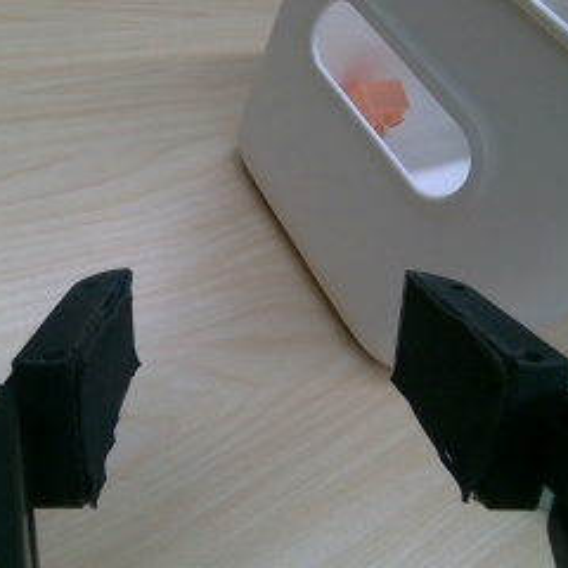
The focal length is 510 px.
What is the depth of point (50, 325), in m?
0.079
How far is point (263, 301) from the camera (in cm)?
23.8
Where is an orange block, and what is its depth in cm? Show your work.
Pixel: (379, 100)
Edges: (369, 80), (396, 124)
Apparent size = √((396 − 369)² + (124 − 80)²) = 52 px
Actual size ≈ 3.1 cm
Distance = focal length × actual size ÷ apparent size = 510 × 3.1 ÷ 52 = 30.4 cm
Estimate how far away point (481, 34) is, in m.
0.139
